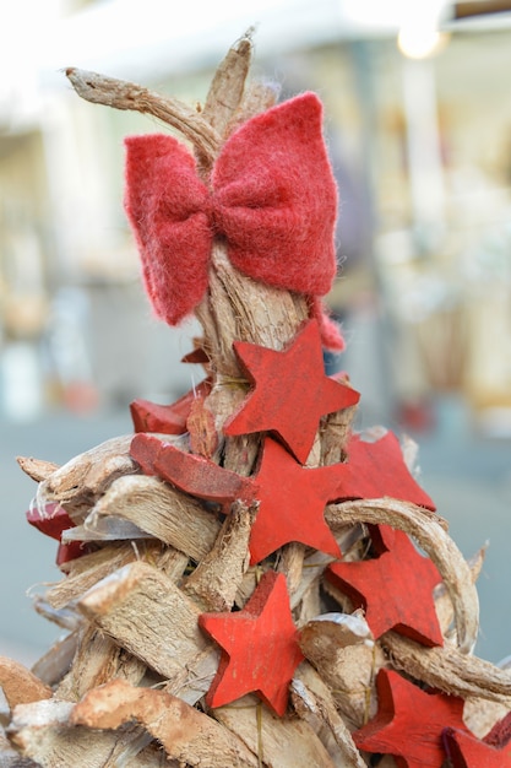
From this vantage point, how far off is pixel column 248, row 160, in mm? approximately 615 mm
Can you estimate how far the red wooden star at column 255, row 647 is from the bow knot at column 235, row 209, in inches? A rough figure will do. approximately 8 in
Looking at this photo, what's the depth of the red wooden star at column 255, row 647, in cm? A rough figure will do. approximately 59 cm
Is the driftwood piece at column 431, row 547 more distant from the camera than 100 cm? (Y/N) N
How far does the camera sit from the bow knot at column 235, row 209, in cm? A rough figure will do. approximately 61 cm
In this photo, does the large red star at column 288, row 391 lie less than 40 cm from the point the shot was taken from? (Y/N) N
